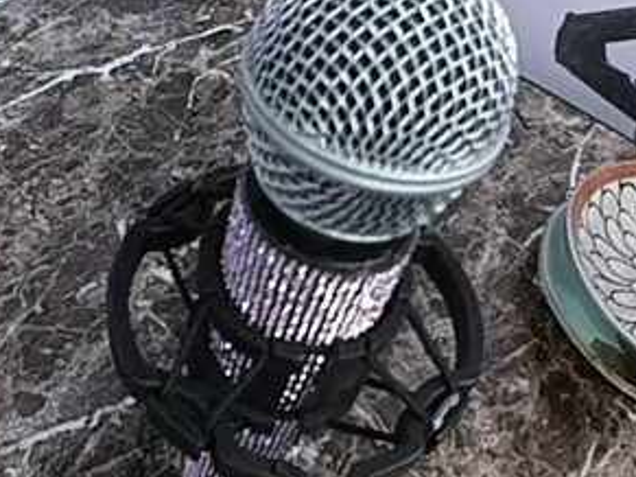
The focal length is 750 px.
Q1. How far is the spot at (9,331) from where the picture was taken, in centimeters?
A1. About 38.7 centimeters

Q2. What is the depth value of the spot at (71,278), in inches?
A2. About 16.5 inches

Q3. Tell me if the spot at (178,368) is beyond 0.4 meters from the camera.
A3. No

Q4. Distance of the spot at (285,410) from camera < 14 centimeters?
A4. No

